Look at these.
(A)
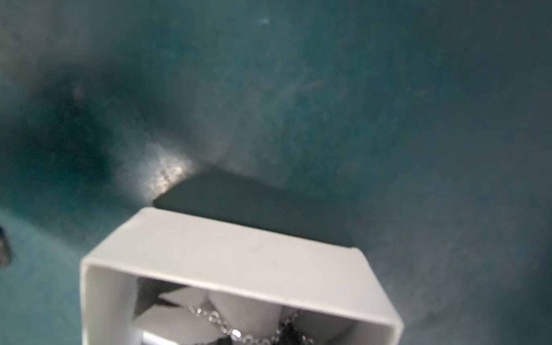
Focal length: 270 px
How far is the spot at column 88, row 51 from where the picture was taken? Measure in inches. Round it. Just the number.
3

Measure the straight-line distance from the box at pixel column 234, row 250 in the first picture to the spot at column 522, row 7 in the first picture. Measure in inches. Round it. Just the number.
4

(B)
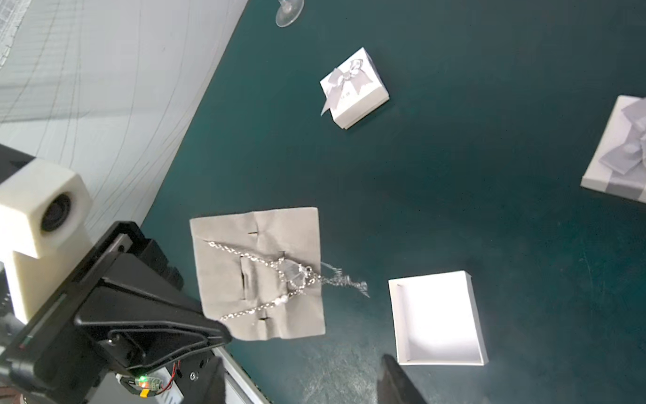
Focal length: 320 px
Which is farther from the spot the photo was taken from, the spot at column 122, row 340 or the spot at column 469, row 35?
spot at column 469, row 35

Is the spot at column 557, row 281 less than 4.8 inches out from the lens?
no

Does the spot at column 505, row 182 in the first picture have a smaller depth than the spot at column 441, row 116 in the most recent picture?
yes

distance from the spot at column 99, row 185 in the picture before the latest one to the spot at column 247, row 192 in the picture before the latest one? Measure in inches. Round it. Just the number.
2

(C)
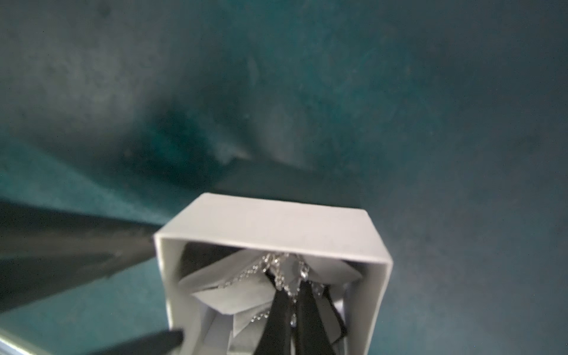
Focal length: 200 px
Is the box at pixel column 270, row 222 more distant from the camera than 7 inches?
no

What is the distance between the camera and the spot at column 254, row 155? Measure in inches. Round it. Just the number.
3

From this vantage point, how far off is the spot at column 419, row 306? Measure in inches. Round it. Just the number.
4

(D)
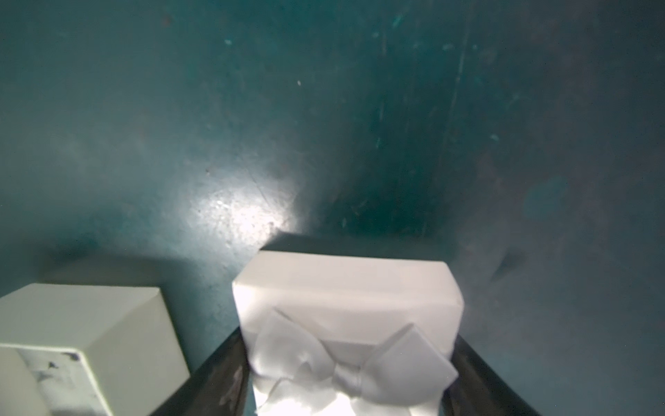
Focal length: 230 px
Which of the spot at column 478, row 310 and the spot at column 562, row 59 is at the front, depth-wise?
spot at column 562, row 59

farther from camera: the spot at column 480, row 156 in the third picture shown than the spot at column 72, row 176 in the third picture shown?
no

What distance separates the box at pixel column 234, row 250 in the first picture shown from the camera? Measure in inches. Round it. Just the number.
3

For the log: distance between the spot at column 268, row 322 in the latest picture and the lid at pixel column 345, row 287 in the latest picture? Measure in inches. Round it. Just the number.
1

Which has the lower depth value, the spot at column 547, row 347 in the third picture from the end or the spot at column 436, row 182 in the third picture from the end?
spot at column 547, row 347 in the third picture from the end

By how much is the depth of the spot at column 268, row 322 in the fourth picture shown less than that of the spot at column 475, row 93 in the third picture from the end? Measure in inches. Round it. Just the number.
12

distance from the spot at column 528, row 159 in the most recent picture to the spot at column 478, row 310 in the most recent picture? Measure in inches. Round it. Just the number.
2

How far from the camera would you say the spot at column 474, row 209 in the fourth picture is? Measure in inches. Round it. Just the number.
3

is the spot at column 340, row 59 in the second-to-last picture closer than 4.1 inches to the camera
yes

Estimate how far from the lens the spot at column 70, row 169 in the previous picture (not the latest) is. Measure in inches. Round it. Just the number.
4

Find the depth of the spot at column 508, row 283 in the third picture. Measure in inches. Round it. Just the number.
4

